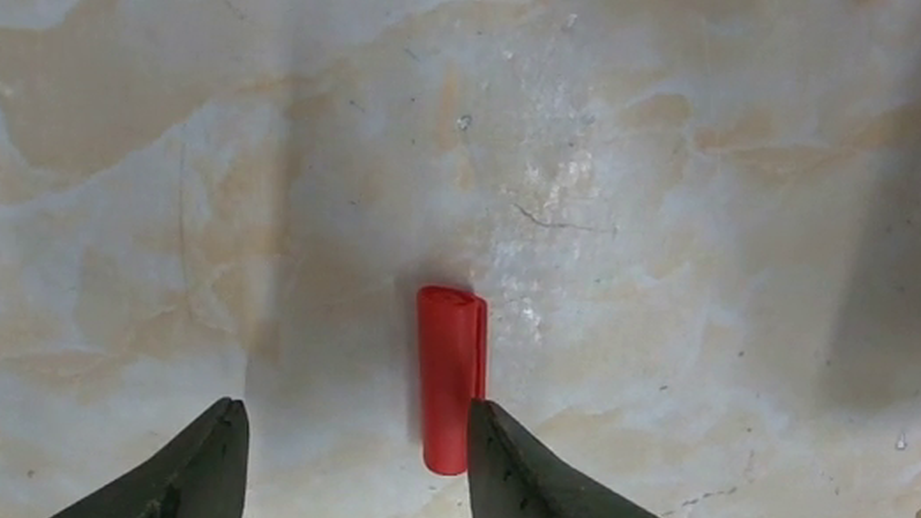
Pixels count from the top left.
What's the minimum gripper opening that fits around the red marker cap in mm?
About 13 mm

